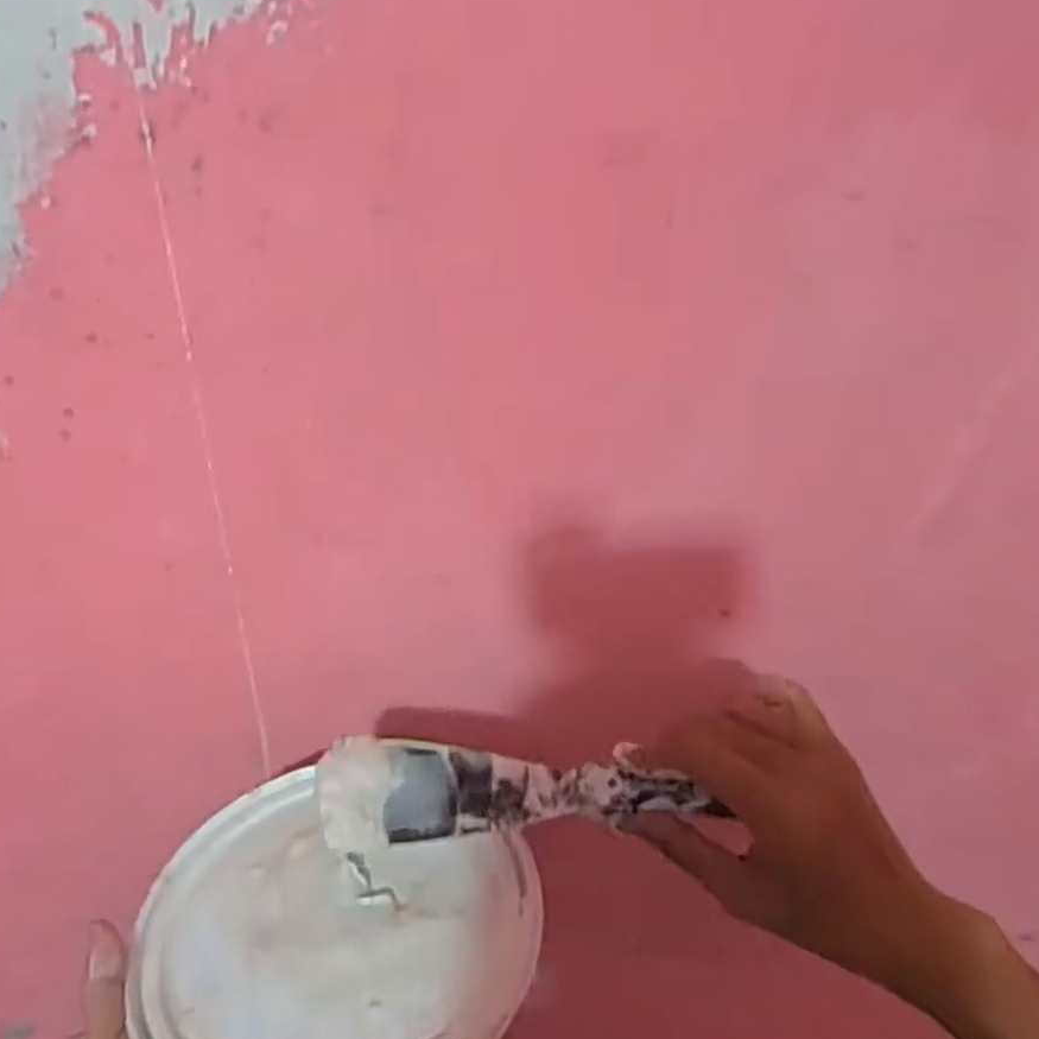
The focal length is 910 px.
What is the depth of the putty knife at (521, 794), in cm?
39.4
